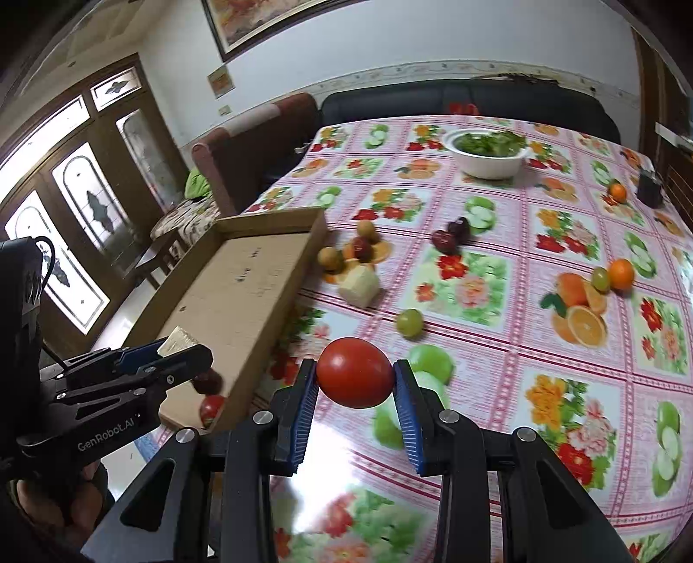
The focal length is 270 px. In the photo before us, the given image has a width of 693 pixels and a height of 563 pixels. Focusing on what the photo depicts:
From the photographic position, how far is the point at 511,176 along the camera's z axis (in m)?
0.34

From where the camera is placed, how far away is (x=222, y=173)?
118.1 centimetres

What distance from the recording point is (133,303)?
208.6 cm

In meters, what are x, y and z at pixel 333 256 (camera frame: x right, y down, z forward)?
(-0.022, -0.045, 0.289)

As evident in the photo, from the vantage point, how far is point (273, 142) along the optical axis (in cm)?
138.6

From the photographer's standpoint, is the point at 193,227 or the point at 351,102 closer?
the point at 351,102

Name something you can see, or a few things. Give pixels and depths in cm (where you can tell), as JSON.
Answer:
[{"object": "tablecloth", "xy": [497, 355], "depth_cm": 18.6}, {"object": "orange", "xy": [620, 272]}, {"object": "big tomato", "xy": [354, 379], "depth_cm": 10.7}, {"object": "green grape", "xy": [409, 321], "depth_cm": 21.1}]

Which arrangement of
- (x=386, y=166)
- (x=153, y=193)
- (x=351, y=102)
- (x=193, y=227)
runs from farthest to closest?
(x=153, y=193)
(x=193, y=227)
(x=351, y=102)
(x=386, y=166)

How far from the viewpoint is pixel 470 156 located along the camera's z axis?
1.041 feet

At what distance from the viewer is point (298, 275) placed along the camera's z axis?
272mm

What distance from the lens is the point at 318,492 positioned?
0.14 m

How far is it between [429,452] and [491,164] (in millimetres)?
390

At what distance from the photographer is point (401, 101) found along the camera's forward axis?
1206 millimetres

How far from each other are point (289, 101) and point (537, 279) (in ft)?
6.17

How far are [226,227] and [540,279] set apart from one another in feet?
1.46

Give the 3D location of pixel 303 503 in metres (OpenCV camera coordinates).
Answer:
(-0.034, 0.140, 0.140)

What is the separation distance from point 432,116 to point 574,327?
54.0 cm

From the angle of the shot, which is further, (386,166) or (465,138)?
(386,166)
